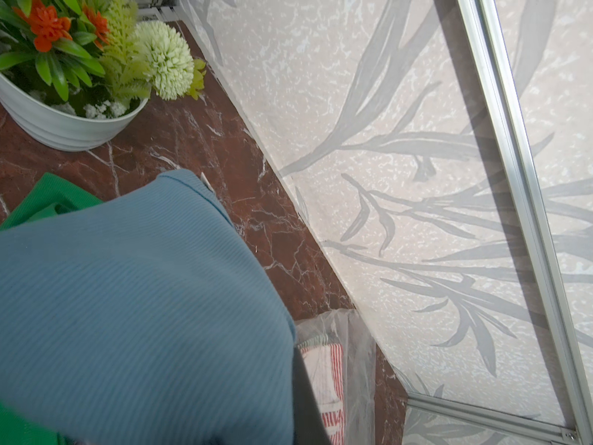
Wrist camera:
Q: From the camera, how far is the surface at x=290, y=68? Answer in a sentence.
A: The surface at x=290, y=68 has a depth from the camera of 45.7 cm.
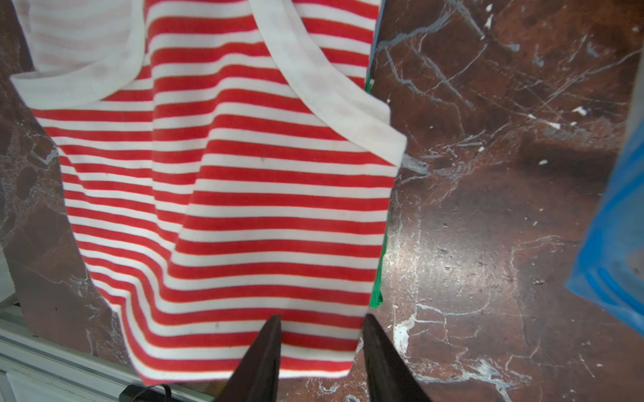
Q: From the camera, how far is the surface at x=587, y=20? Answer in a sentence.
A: The surface at x=587, y=20 has a depth from the camera of 10.2 cm.
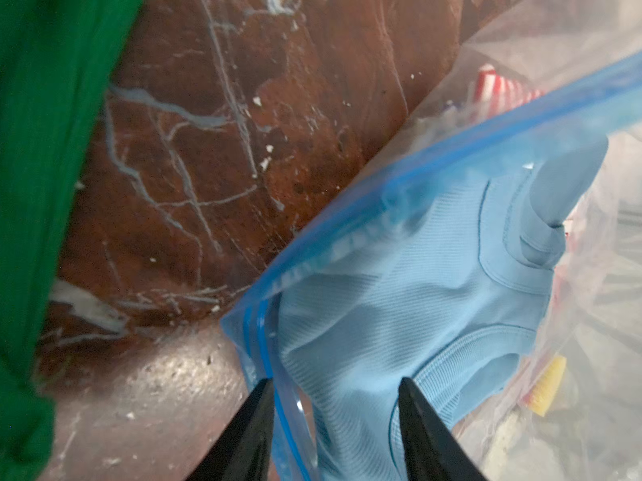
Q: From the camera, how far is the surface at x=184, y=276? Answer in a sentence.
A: The surface at x=184, y=276 has a depth from the camera of 9.9 cm.
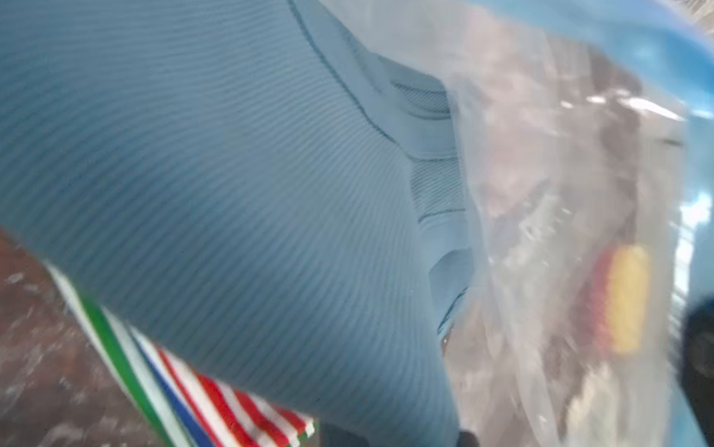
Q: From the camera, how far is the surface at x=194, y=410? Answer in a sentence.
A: The surface at x=194, y=410 has a depth from the camera of 22.2 cm.
